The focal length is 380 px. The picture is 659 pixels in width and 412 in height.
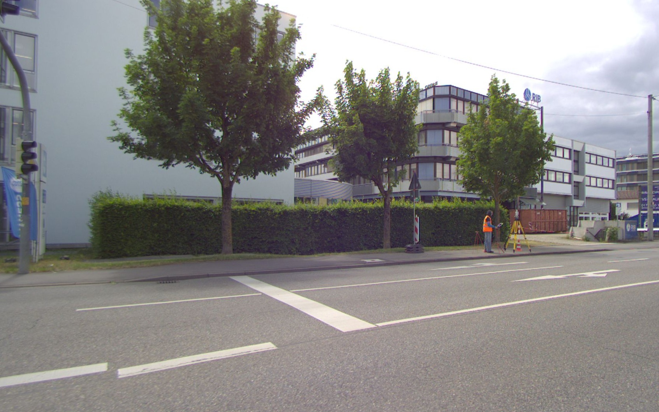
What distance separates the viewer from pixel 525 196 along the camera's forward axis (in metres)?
47.3

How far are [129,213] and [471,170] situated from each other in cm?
1641

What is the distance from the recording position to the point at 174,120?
13.3m

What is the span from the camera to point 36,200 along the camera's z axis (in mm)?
13366

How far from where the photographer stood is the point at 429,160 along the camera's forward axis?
4095 cm

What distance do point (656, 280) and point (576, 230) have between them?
22349 mm

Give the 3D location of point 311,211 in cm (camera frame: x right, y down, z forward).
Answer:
(-88, 24, 1892)

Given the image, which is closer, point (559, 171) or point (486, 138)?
point (486, 138)

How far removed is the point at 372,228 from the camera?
64.4 feet

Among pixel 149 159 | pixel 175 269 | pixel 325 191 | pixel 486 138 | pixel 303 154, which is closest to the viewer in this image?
pixel 175 269

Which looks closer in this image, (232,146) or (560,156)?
(232,146)

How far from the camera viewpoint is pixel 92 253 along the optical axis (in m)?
13.3

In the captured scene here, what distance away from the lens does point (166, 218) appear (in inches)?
643

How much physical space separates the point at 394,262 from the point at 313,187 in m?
17.9

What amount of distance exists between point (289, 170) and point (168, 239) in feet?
39.2

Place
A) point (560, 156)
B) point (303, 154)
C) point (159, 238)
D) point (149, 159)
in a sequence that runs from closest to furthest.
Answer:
point (159, 238)
point (149, 159)
point (560, 156)
point (303, 154)

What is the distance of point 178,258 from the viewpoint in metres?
11.7

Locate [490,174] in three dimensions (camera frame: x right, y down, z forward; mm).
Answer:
(8745, -1639, 20513)

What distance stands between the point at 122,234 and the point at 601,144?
72300 millimetres

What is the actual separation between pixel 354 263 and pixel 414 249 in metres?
4.22

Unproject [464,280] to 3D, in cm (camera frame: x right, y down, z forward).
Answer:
(290, 155, 815)

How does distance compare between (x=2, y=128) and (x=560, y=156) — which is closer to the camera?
(x=2, y=128)

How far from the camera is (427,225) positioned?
2045cm
